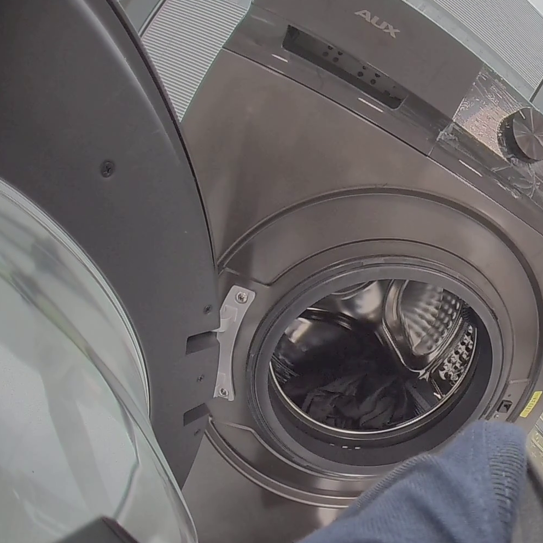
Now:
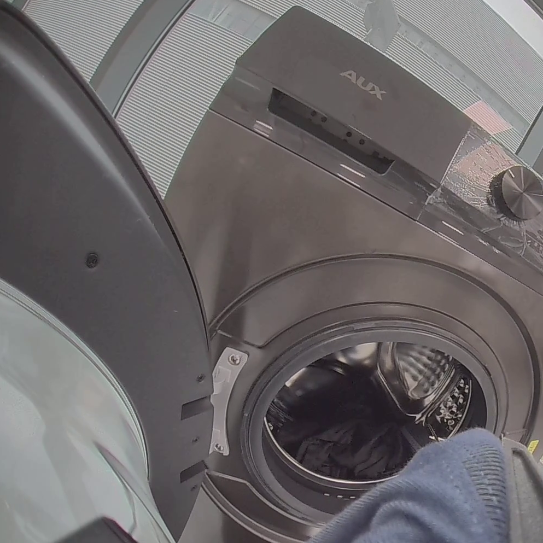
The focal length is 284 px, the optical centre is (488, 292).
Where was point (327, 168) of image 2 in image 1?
[340, 102]
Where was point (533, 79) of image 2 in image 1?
[539, 43]
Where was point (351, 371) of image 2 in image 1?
[357, 325]
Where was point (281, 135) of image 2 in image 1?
[296, 69]
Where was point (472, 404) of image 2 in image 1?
[476, 354]
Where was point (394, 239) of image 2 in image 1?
[405, 174]
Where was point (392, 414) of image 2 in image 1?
[396, 369]
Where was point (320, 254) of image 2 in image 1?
[331, 187]
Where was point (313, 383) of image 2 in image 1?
[317, 338]
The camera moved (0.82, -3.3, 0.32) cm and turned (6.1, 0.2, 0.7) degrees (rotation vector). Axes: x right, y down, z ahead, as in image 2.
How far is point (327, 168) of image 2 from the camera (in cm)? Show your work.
Match in image 1: (340, 102)
Lens distortion: too large to triangulate
Estimated depth ≈ 20.8 cm
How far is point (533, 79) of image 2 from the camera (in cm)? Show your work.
Match in image 1: (539, 43)
Lens distortion: too large to triangulate
Estimated depth ≈ 112.2 cm
